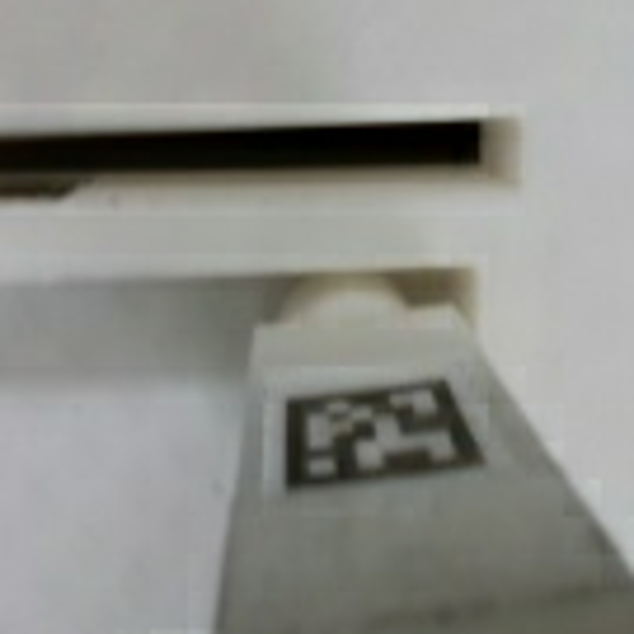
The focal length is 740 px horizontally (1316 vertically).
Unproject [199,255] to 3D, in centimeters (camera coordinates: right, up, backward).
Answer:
(-1.8, 0.5, -11.2)

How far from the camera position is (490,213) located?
110 millimetres

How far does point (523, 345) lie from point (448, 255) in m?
0.014

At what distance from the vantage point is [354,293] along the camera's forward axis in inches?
4.31

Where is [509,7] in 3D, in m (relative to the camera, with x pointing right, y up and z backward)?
(0.028, 0.025, -0.107)

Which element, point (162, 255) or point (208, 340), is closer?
point (162, 255)

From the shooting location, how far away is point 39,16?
0.354 feet

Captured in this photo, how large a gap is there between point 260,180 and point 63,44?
30mm

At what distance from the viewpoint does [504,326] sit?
0.368 feet

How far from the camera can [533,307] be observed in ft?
0.367

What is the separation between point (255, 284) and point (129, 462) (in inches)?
1.23

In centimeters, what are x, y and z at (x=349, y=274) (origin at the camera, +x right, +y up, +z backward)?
(0.5, 0.4, -11.0)

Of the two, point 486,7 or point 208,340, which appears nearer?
point 486,7

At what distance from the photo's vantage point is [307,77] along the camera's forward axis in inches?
4.26

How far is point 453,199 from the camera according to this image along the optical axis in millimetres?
110

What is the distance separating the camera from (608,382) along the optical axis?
0.370 feet

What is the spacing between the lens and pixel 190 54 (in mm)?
108

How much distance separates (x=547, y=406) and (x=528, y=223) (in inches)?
0.65

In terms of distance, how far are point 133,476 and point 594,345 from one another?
0.279 ft

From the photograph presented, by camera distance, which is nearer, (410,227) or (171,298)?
(410,227)
